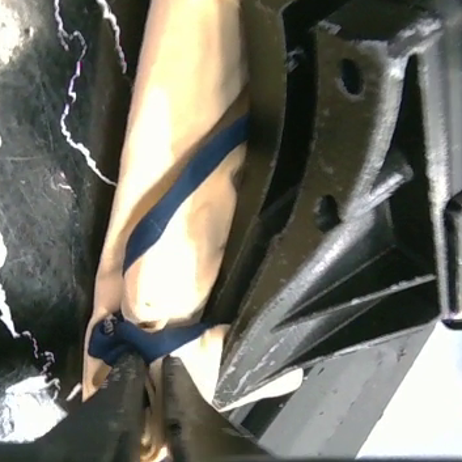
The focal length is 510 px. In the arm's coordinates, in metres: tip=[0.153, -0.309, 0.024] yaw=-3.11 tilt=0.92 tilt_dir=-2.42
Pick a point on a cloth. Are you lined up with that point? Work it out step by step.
Cloth: at (189, 97)
Going straight down, the gripper lands at: (156, 368)
Error right in the picture ≈ 0.016 m
Error up in the picture ≈ 0.075 m
Picture right, in the arm's axes = (cos(yaw), sin(yaw)) = (cos(-3.11), sin(-3.11)) = (-1.000, -0.032)
Picture up, in the arm's axes = (-sin(yaw), cos(yaw)) = (0.032, -1.000)
Move = error right · picture right + error up · picture up = 0.016 · (-1.000, -0.032) + 0.075 · (0.032, -1.000) = (-0.014, -0.076) m
Goal = tip + move = (0.153, -0.309) + (-0.014, -0.076) = (0.139, -0.385) m
Length of the move = √((-0.014)² + (-0.076)²) = 0.077 m
Lined up (within 0.02 m)? 0.077 ≥ 0.02, so no
